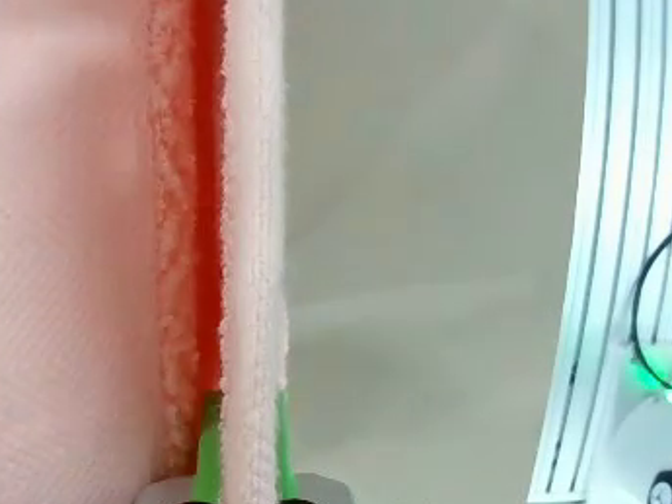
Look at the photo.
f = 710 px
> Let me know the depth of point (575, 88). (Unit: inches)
19.6 inches
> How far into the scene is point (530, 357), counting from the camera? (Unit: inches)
21.4 inches
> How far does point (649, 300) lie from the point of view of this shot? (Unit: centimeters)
69.3 centimeters
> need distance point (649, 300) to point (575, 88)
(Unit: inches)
11.8 inches
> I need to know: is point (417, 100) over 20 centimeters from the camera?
Yes
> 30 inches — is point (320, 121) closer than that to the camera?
Yes
